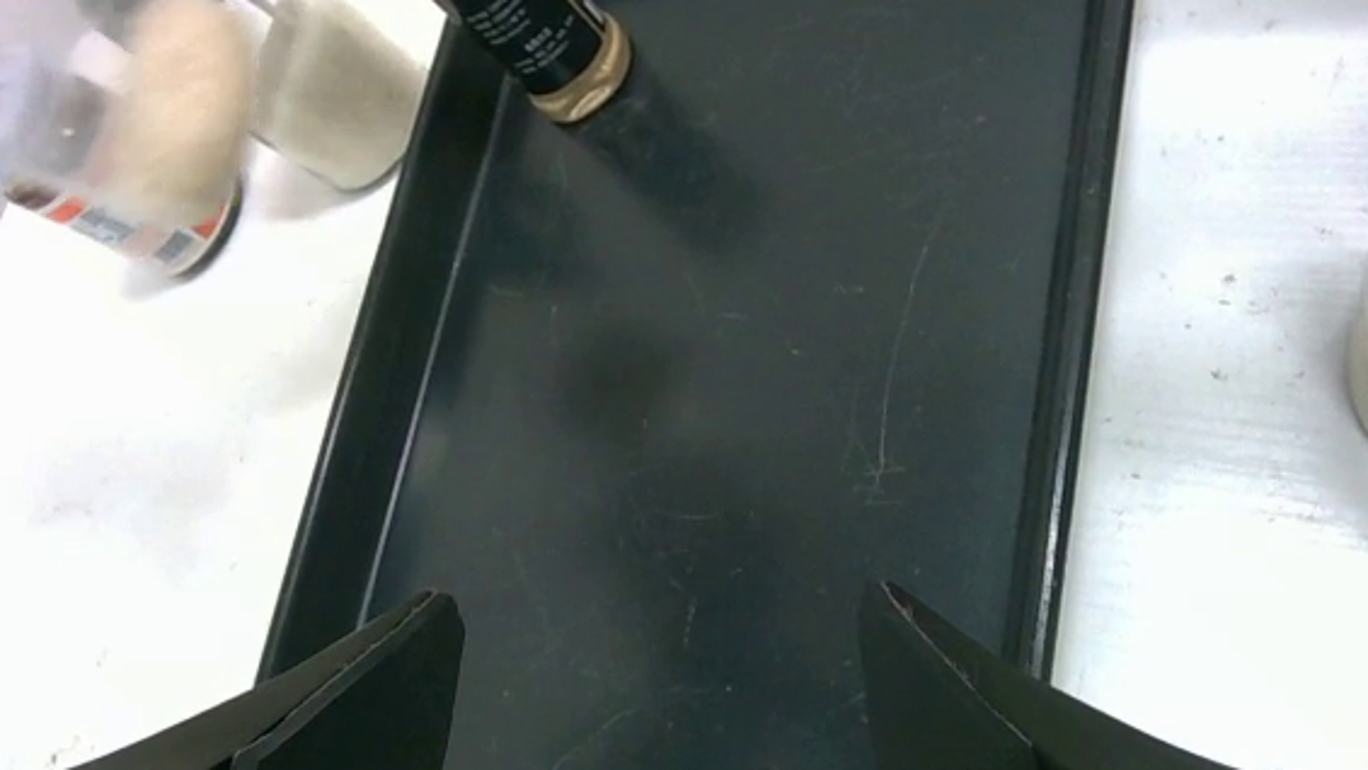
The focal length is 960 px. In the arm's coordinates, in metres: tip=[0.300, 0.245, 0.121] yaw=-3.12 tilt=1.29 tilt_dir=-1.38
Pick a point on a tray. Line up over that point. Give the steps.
Tray: pixel (759, 381)
Going straight down, the gripper lands at: (879, 694)
Offset right in the picture ≈ -0.026 m
Offset up in the picture ≈ 0.090 m
Picture right, in the arm's axes = (cos(yaw), sin(yaw)) = (cos(-3.12), sin(-3.12)) = (-1.000, -0.022)
Picture up, in the arm's axes = (-sin(yaw), cos(yaw)) = (0.022, -1.000)
Move = offset right · picture right + offset up · picture up = -0.026 · (-1.000, -0.022) + 0.090 · (0.022, -1.000) = (0.028, -0.089) m
Goal = tip + move = (0.300, 0.245) + (0.028, -0.089) = (0.328, 0.156) m
Distance to move = √(0.028² + (-0.089)²) = 0.093 m
Lined up before the move (within 0.02 m)? 0.093 ≥ 0.02, so no
